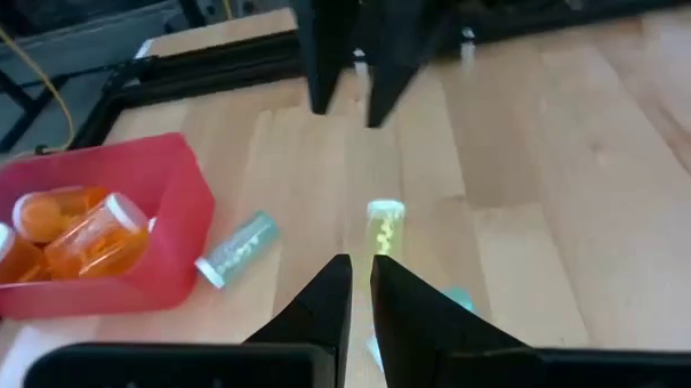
Moving the red bin at <146, 167> away from the photo's centre by pushing: which side is the pusher on, right or left?
A. left B. right
B.
If the gripper pulled the white cap at <202, 264> sideways toward itself, which way would the white cap at <202, 264> slide, left or right, from the camera's view?
A. left B. right
B.
